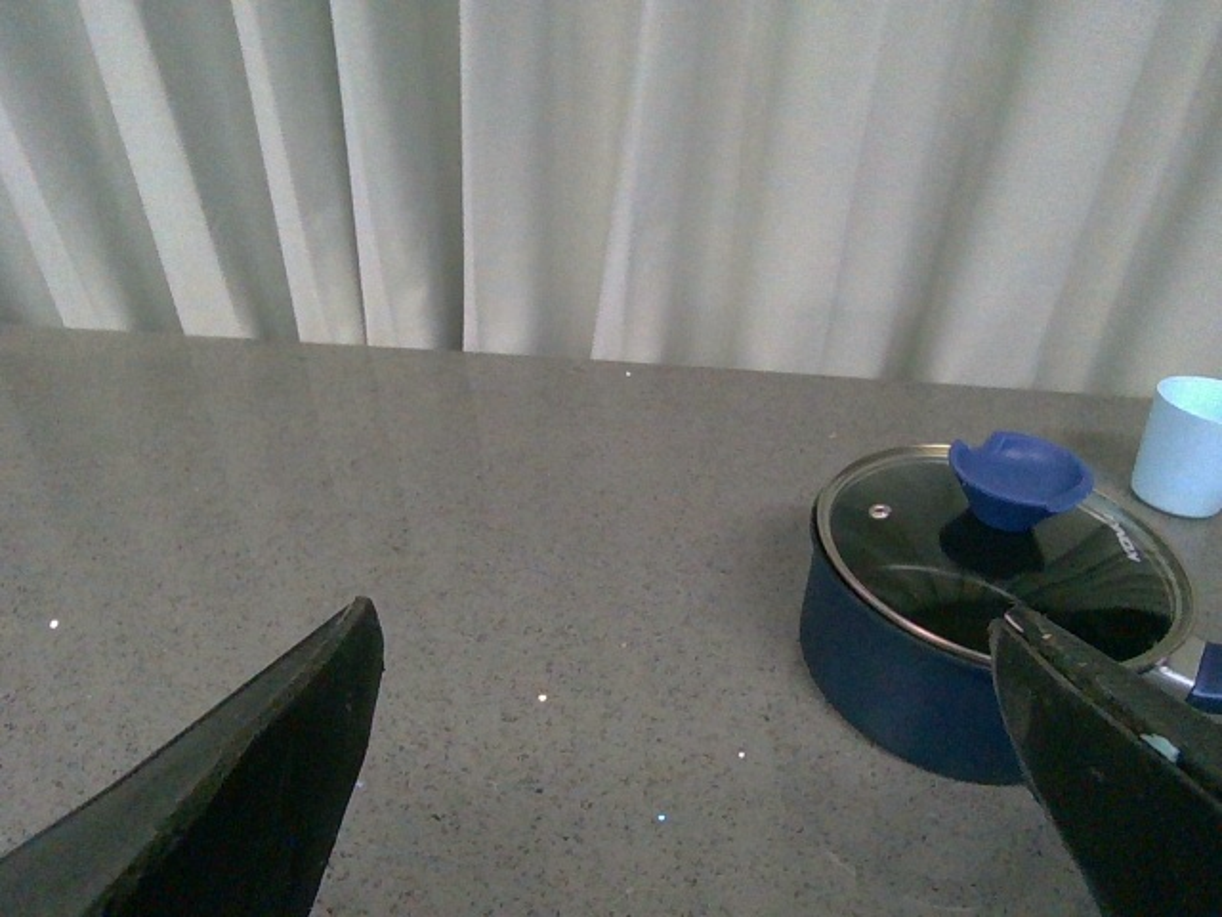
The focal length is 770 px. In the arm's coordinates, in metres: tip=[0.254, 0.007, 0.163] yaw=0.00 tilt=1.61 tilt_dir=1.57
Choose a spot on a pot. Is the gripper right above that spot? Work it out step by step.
Pot: pixel (917, 667)
Spot straight below the gripper: below the image
Error right in the image: about 0.128 m
Error up in the image: about 0.171 m
Image right, in the arm's axes = (cos(yaw), sin(yaw)) = (cos(0.00), sin(0.00)) = (1.000, 0.000)
Image up, in the arm's axes = (-sin(yaw), cos(yaw)) = (0.000, 1.000)
Move = error right * image right + error up * image up = 0.128 * (1.000, 0.000) + 0.171 * (0.000, 1.000) = (0.128, 0.171) m
New position = tip + move = (0.254, 0.007) + (0.128, 0.171) = (0.382, 0.178) m
Distance to move = sqrt(0.128^2 + 0.171^2) = 0.214 m
Lined up (within 0.02 m)? 0.214 >= 0.02, so no
